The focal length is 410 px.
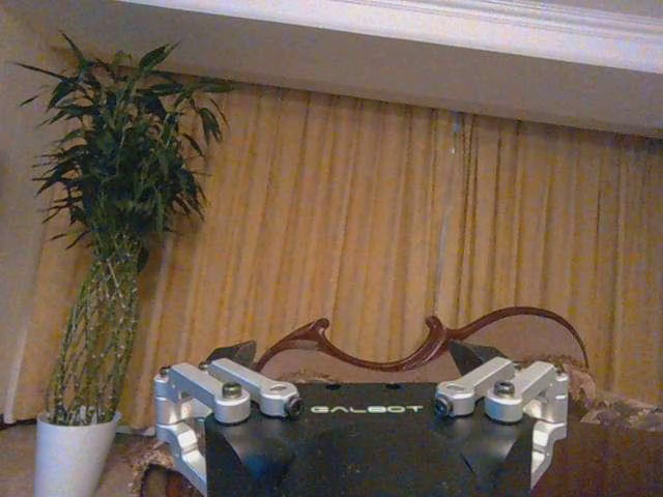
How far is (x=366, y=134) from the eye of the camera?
2.693 m

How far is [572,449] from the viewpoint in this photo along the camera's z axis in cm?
66.2

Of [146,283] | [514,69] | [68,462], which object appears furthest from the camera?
[146,283]

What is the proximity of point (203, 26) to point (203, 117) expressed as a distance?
44.5cm

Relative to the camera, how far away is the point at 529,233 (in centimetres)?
267.6

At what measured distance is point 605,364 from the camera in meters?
2.604

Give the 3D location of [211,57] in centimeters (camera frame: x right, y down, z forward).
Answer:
(-69.9, -112.7, 232.9)

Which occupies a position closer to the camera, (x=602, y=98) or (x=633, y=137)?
(x=602, y=98)

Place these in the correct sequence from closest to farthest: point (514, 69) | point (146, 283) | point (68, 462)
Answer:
point (68, 462) < point (514, 69) < point (146, 283)

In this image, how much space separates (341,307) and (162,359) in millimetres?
1108

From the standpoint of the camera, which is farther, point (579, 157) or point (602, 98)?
point (579, 157)

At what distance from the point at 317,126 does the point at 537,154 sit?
1.492 meters

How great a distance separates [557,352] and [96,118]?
8.103 ft

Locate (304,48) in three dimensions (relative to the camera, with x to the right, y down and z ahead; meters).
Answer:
(-0.153, -1.069, 2.112)

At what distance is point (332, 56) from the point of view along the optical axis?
216.0 centimetres

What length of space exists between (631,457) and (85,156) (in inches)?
83.41

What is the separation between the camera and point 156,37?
2.183 meters

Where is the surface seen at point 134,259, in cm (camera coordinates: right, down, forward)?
(-96.1, 3.0, 195.7)

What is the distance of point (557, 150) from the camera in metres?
2.748

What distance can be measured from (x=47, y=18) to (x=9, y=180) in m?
0.886

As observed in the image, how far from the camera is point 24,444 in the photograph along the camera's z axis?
2.200 meters

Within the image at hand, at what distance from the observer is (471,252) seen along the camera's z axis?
2.640 meters
